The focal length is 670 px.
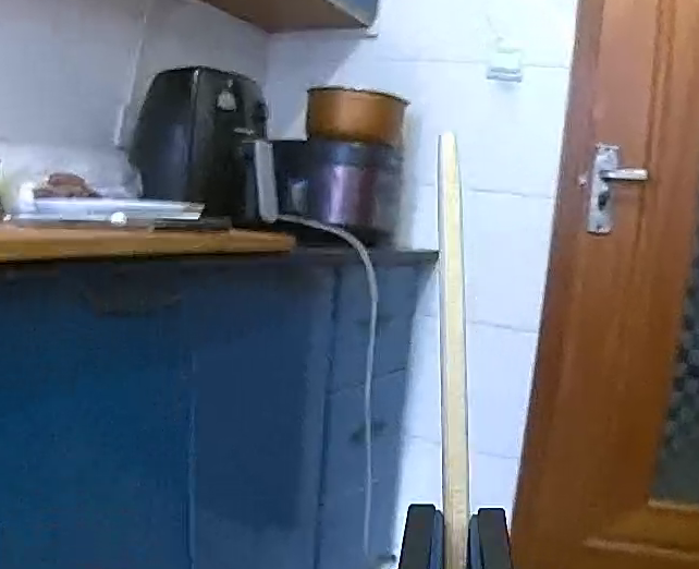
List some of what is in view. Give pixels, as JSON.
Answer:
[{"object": "thin wooden chopstick", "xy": [451, 325]}]

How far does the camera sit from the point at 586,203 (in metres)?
1.284

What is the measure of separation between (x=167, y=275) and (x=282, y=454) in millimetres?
426

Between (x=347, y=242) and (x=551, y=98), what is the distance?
0.574 meters

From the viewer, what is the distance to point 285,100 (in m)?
1.698

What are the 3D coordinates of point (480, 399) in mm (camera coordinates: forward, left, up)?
(1491, -296, -260)

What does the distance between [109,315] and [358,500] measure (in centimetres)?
84.1

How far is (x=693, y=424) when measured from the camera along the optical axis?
122.9cm

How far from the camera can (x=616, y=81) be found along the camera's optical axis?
123.9 centimetres

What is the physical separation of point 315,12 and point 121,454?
3.695 feet

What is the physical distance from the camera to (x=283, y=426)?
3.566 feet

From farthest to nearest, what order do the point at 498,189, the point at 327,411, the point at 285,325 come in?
the point at 498,189, the point at 327,411, the point at 285,325

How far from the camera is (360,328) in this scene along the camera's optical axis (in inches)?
50.81

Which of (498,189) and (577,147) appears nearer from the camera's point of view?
(577,147)

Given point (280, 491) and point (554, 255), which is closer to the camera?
point (280, 491)

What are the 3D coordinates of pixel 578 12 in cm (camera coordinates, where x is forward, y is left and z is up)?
(130.6, -46.8, 59.6)

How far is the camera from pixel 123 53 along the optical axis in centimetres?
127.3

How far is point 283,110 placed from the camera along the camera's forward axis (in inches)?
66.94
